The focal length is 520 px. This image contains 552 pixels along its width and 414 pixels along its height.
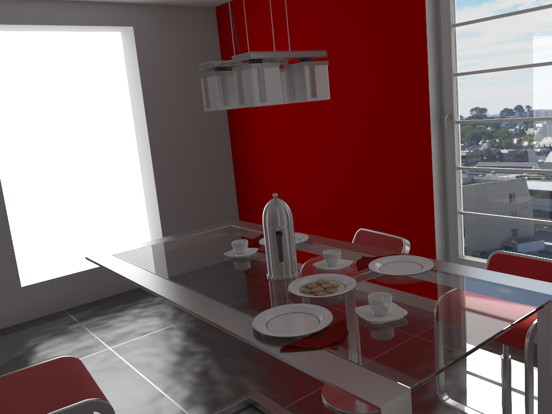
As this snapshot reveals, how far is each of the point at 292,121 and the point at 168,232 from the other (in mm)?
1650

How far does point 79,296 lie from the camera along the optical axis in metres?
4.67

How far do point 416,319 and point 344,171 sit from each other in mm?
2955

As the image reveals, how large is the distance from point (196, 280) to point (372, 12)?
267 cm

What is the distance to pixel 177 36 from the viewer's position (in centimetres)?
501

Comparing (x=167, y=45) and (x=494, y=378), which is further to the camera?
(x=167, y=45)

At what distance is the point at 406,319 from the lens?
52.9 inches

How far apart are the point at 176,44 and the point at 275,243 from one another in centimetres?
381

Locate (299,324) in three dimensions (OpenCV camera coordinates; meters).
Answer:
(0.06, 0.31, 1.38)

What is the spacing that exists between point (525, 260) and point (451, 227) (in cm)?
148

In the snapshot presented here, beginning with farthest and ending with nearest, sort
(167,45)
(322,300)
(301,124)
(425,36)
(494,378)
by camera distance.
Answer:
(167,45) → (301,124) → (425,36) → (494,378) → (322,300)

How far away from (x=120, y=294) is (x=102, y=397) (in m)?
3.32

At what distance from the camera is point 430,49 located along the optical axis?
11.2ft

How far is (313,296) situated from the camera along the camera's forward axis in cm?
153

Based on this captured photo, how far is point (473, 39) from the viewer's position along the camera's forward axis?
10.7 ft

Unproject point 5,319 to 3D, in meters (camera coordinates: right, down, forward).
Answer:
(-2.22, 0.93, 4.32)

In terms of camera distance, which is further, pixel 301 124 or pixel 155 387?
pixel 301 124

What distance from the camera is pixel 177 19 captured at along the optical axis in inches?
197

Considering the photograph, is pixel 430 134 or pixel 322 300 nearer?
pixel 322 300

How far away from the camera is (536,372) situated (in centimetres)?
287

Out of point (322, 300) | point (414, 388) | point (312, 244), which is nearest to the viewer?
point (414, 388)

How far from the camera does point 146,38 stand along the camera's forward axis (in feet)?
15.8

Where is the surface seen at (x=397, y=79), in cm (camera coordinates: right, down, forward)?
(85, -89, 364)
